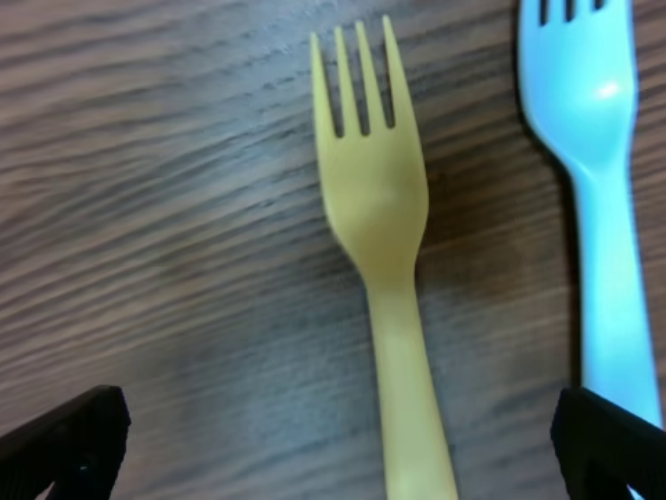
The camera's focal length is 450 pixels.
Tell me how to nudge the arm so it's aiming right at the yellow fork at (372, 172). -> 0.9 cm to the right, 4.2 cm up
I'm aiming for the light blue fork at (579, 50): left or right from here? -> right
Looking at the wrist feed, should the fingers be moved up or down to point at the light blue fork at (579, 50)? -> up
How far forward along the gripper's pointing direction does the light blue fork at (579, 50) sit relative to the gripper's fingertips? -> ~3.8 cm
